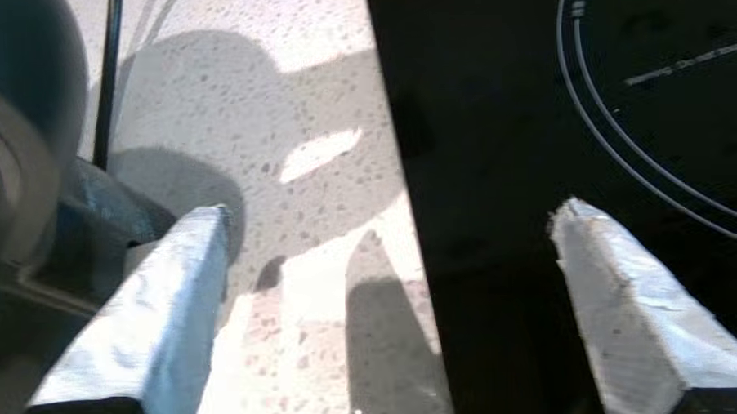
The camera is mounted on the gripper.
pixel (507, 165) observed depth: 0.206 meters
pixel (635, 102) depth estimate: 0.201 meters
estimated depth of pixel (1, 346): 0.144 meters
which farther pixel (446, 350) vs pixel (241, 24): Pixel (241, 24)
measured depth of pixel (569, 67): 0.217 meters
pixel (511, 100) observed depth: 0.219 meters
